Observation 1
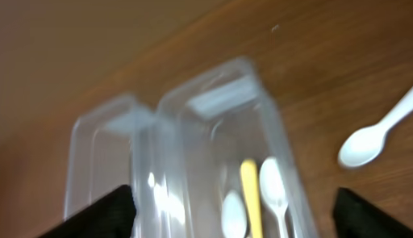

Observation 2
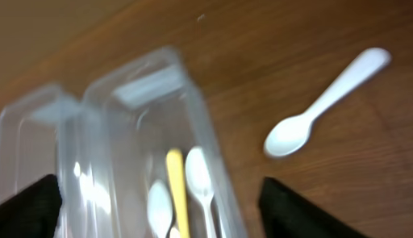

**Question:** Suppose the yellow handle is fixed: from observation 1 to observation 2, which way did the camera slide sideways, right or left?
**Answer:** right

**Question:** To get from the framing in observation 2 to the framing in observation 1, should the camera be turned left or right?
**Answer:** left

